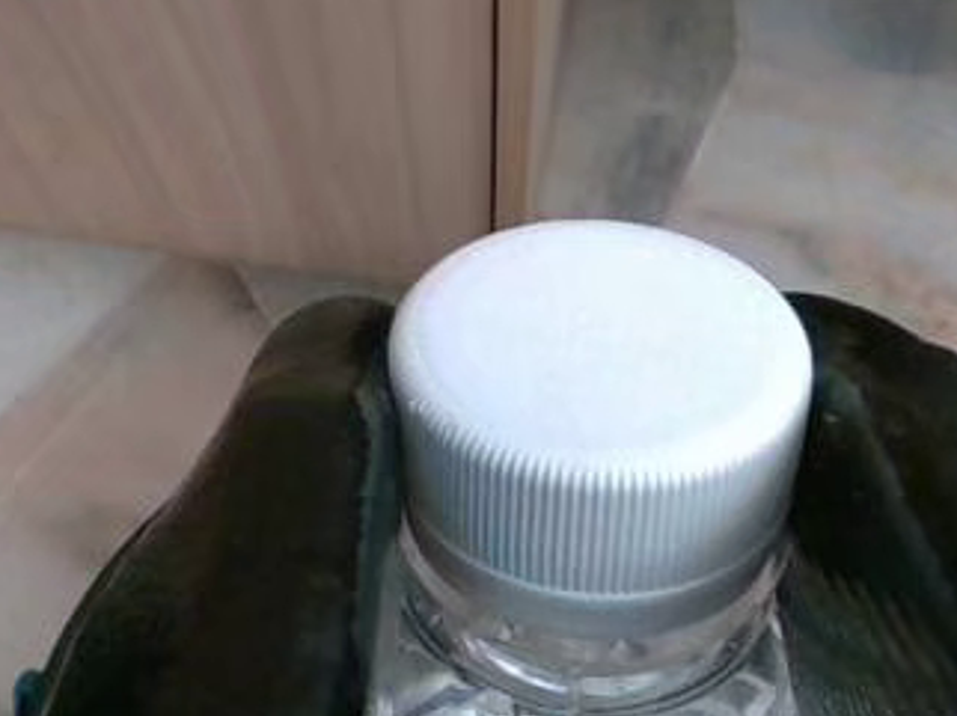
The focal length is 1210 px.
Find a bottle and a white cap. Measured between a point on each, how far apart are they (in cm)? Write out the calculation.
Bottle: at (569, 601), depth ≈ 7.7 cm
White cap: at (604, 378), depth ≈ 7.7 cm
Gap in the image plane ≈ 1.4 cm
Depth gap = 7.7 − 7.7 = 0.0 cm
Total distance = √(gap in the image plane² + depth gap²) = √(1.4² + 0.0²) = 1.4 cm
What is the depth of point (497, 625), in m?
0.08
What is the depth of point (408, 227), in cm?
64.5
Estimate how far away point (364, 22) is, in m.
0.48
